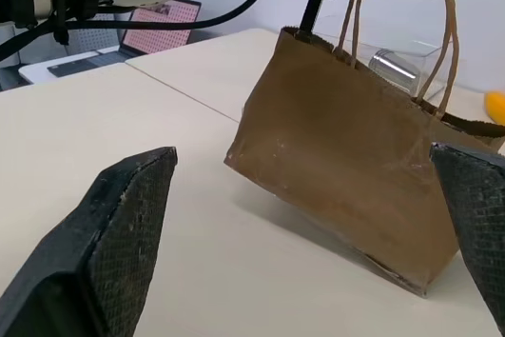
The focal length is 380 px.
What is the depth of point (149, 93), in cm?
60.6
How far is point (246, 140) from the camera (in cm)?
33.3
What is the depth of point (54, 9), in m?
0.234
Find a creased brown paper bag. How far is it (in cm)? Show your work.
Pixel: (374, 167)
Edges: (327, 227), (394, 87)
Size in the image = √((394 − 327)² + (227 − 87)²) = 155 px
Real size ≈ 12.6 cm
Depth = focal length × real size / size in the image = 380 × 12.6 / 155 = 30.9 cm
